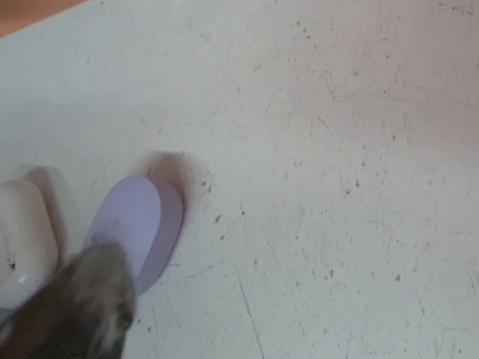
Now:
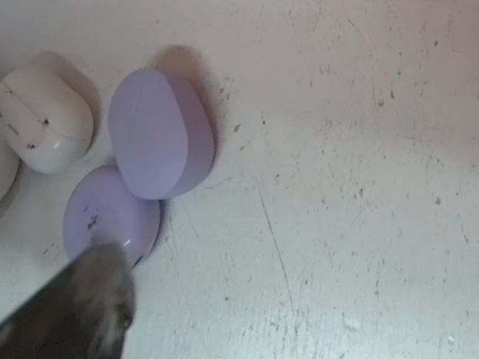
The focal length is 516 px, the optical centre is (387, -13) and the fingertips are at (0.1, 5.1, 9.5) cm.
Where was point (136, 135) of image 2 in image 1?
[122, 233]
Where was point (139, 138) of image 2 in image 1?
[125, 236]
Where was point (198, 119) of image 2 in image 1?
[179, 215]
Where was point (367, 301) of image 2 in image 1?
out of view
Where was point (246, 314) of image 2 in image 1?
out of view
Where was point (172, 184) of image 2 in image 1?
[155, 275]
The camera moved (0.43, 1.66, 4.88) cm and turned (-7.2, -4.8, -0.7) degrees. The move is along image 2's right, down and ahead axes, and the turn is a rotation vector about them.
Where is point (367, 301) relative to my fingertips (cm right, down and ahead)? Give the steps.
Match in image 1: out of view, so can't triangulate
Depth by eye ≈ 21.3 cm
Right of the camera ≈ -0.8 cm
Down from the camera ≈ 12.1 cm
Offset = (right, down, depth) - fingertips = (-0.8, 12.1, 21.3) - (0.1, 5.1, 9.5) = (-0.9, 7.0, 11.8) cm
If I closed now, would that point be between the fingertips? no
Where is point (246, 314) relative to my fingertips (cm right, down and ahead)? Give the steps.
Match in image 1: out of view, so can't triangulate
Depth by eye ≈ 22.9 cm
Right of the camera ≈ -6.2 cm
Down from the camera ≈ 13.6 cm
Offset = (right, down, depth) - fingertips = (-6.2, 13.6, 22.9) - (0.1, 5.1, 9.5) = (-6.3, 8.5, 13.4) cm
If I closed now, would that point be between the fingertips? no
